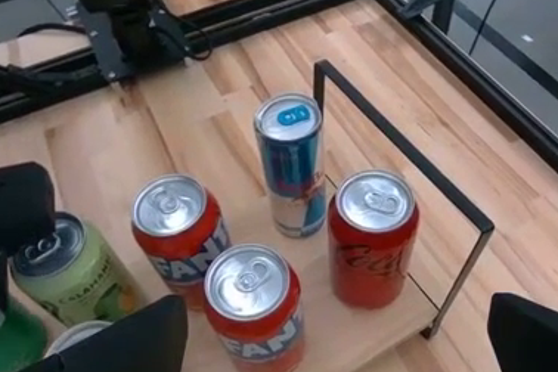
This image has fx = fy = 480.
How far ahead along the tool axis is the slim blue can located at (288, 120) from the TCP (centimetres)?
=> 27.9 cm
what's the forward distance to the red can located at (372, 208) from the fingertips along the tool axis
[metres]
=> 0.220 m
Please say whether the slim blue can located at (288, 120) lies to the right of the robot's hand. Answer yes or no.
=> no
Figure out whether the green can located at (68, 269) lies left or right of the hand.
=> left
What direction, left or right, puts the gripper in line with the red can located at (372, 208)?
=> right
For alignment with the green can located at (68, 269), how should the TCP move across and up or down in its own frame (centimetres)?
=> left 16.8 cm; down 8.5 cm
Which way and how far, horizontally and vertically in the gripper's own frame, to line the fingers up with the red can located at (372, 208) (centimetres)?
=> right 4.0 cm; down 4.9 cm
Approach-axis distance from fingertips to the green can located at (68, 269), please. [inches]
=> 7.8 in
